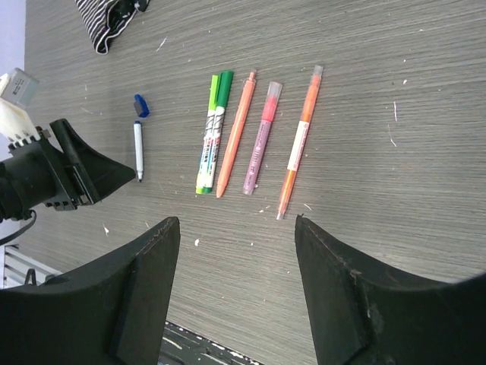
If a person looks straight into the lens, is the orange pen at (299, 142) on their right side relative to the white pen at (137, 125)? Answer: No.
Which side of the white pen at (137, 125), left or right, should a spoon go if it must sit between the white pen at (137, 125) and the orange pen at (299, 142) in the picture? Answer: Right.
